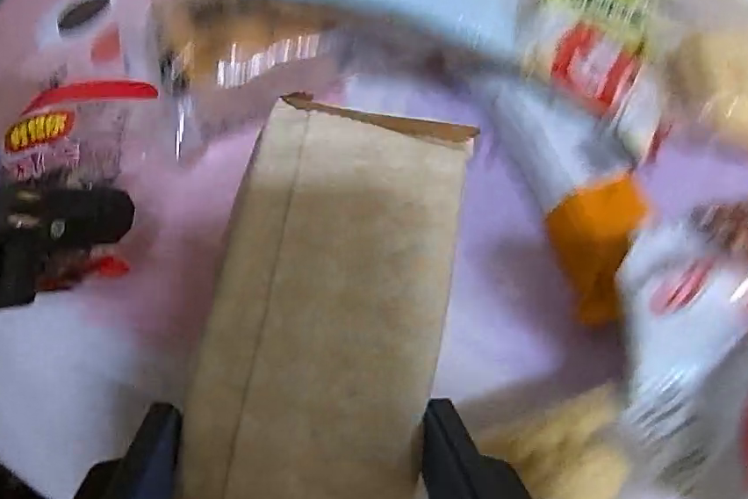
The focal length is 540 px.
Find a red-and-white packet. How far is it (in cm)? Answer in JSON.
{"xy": [734, 363], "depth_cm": 10.2}
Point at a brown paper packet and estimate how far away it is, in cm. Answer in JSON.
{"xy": [320, 350], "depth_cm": 11.5}
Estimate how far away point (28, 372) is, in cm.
21.5
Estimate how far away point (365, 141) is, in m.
0.133
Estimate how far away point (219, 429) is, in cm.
11.0
